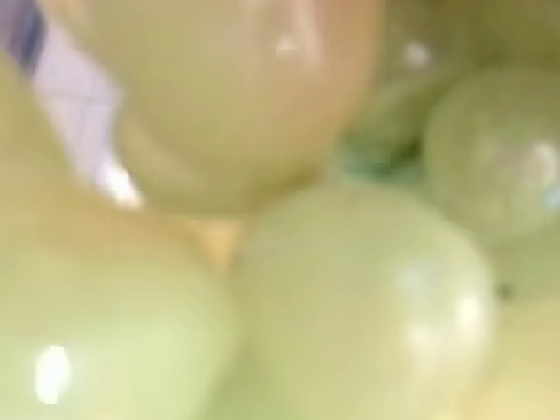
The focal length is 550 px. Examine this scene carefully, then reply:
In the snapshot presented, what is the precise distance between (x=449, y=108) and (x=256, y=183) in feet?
0.092

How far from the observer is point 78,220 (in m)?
0.061

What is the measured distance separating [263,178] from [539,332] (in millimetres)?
40

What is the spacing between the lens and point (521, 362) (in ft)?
0.214

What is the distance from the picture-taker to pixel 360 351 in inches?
2.36

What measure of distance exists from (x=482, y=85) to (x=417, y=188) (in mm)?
17

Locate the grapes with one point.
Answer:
(355, 298)

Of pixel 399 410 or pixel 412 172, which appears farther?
pixel 412 172

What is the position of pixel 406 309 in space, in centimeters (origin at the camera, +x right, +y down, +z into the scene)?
(1.4, 1.1, 6.1)

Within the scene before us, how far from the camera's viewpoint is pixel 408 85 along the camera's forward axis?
0.077 m

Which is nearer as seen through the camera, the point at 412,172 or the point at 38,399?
the point at 38,399

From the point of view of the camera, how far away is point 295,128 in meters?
0.065

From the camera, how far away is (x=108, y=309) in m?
0.057

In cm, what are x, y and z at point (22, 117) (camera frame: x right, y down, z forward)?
(-2.7, -1.0, 6.7)

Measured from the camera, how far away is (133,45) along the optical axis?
0.063 metres

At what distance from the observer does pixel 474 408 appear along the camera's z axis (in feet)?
0.210
